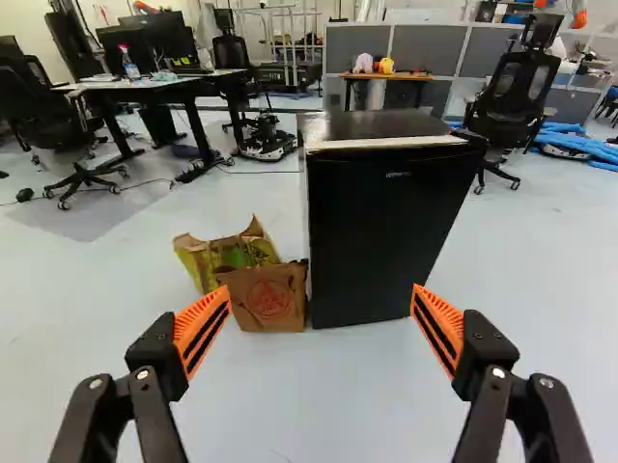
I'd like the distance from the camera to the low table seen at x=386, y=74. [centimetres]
247.0
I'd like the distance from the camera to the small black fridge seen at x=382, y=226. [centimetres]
67.5
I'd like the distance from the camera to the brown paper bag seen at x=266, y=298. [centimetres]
94.0
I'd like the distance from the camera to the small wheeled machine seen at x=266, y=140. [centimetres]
245.3
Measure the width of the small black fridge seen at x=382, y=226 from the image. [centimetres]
44.6
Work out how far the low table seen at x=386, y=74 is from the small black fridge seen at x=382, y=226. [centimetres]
256.9
